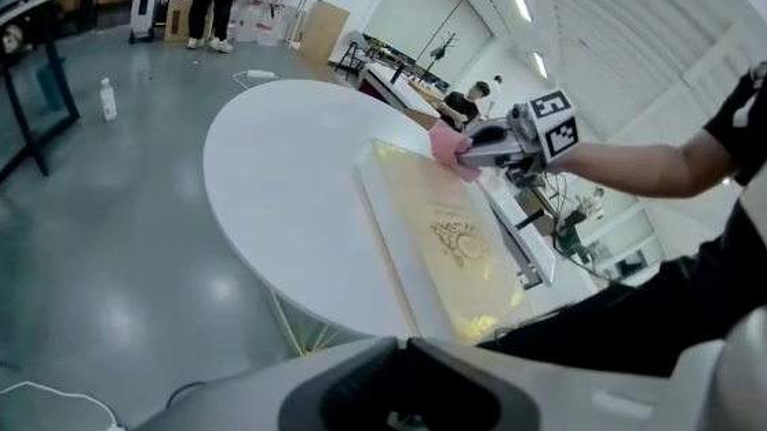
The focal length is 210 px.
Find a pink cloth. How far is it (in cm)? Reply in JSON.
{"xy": [446, 143], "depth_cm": 28.2}
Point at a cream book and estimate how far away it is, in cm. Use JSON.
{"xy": [453, 273], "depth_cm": 19.1}
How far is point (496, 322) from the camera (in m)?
0.186
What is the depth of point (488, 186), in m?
1.105
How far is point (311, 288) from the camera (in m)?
0.152
